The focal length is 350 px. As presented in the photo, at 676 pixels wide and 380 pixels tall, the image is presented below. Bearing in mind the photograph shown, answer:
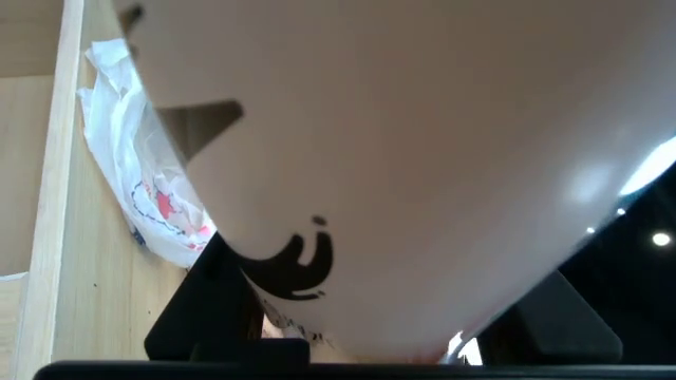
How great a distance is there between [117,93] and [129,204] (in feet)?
0.364

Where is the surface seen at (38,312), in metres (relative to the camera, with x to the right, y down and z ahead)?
(-0.187, 0.076, 0.214)

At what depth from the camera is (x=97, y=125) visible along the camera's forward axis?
0.312m

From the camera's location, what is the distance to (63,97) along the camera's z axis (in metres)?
0.301

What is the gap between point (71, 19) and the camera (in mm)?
354

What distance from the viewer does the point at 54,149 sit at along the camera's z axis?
0.897 ft

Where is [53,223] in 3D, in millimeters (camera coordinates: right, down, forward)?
(-203, 23, 243)

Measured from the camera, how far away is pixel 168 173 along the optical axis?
54.0cm

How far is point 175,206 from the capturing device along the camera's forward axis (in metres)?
0.526

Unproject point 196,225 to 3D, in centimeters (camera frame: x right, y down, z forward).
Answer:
(-21.6, 5.3, 53.0)

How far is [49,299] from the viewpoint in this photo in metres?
0.220

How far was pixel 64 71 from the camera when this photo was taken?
31.6cm

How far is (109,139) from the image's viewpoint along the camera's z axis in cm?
32.1
